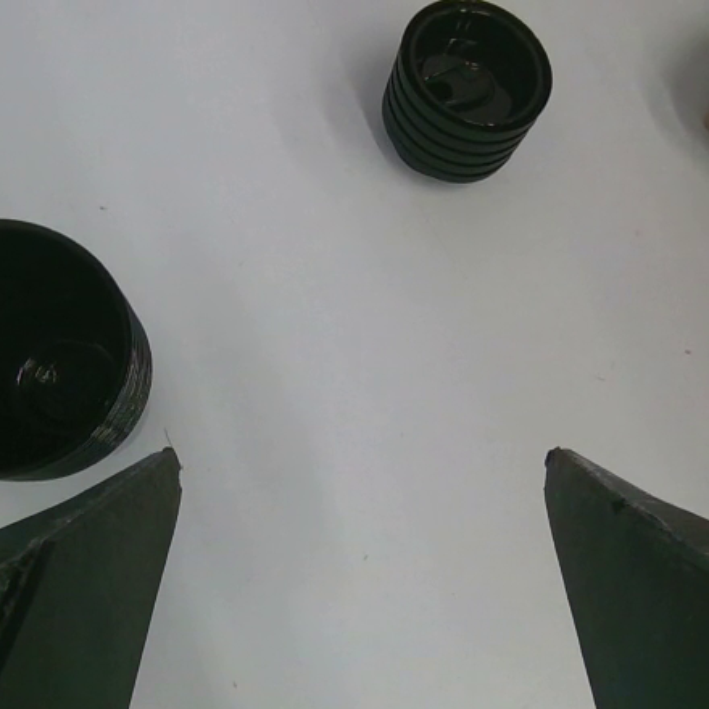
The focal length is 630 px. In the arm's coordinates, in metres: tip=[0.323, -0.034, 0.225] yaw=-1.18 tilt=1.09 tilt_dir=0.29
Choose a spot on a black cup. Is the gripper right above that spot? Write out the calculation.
Black cup: pixel (469, 79)
Going straight down, the gripper lands at: (297, 498)
Offset right in the image ≈ 0.095 m
Offset up in the image ≈ 0.241 m
Image right, in the arm's axes = (cos(yaw), sin(yaw)) = (cos(-1.18), sin(-1.18)) = (0.381, -0.925)
Image up, in the arm's axes = (-sin(yaw), cos(yaw)) = (0.925, 0.381)
Move = offset right × image right + offset up × image up = 0.095 × (0.381, -0.925) + 0.241 × (0.925, 0.381) = (0.259, 0.004) m
Target = tip + move = (0.323, -0.034) + (0.259, 0.004) = (0.582, -0.030) m
Length of the move = √(0.259² + 0.004²) = 0.259 m
Lined up (within 0.02 m)? 0.259 ≥ 0.02, so no
